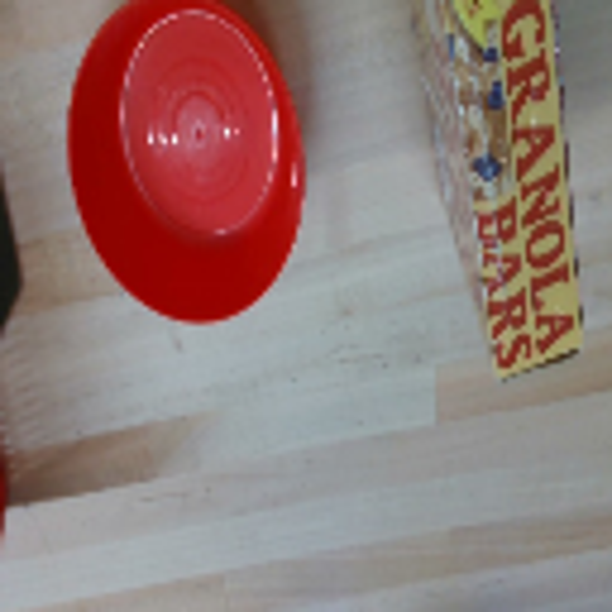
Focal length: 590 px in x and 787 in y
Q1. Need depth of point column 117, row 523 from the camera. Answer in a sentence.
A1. Relative to the camera, point column 117, row 523 sits at a depth of 0.443 m.

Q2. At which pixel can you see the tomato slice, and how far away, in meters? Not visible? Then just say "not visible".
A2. not visible

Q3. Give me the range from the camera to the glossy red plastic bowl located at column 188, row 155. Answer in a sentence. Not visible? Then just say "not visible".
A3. In camera coordinates, the glossy red plastic bowl located at column 188, row 155 has a depth of 0.345 m.

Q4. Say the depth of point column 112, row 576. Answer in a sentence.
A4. In camera coordinates, point column 112, row 576 has a depth of 0.461 m.

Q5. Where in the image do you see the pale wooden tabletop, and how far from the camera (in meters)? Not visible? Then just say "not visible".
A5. column 289, row 480, 0.428 m

